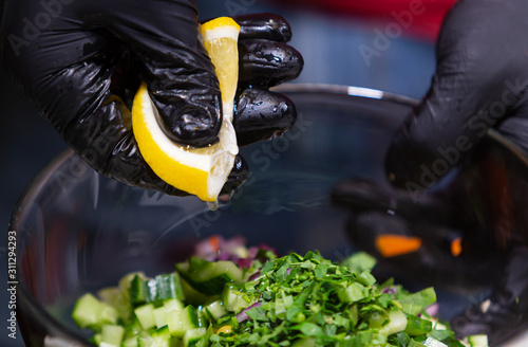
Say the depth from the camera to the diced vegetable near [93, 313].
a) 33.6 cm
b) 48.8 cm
a
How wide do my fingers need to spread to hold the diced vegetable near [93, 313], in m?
0.013 m
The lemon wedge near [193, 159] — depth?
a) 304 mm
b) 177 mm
a
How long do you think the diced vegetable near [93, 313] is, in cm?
1.9 cm
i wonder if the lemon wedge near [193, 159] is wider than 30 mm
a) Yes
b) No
a
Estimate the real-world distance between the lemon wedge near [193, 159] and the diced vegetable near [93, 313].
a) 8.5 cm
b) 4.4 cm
a
